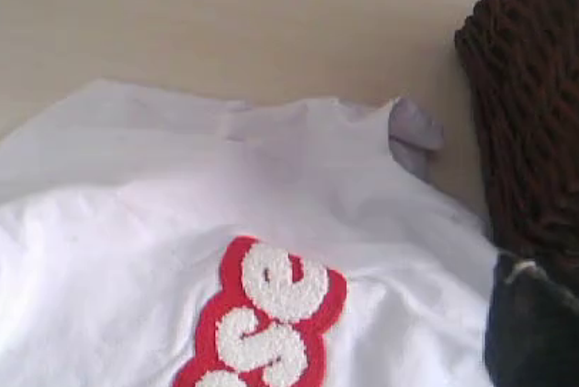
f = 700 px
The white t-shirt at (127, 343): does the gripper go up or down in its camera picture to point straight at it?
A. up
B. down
B
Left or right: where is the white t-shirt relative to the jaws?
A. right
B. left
B
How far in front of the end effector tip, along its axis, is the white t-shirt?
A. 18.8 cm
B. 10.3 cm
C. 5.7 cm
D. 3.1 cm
A
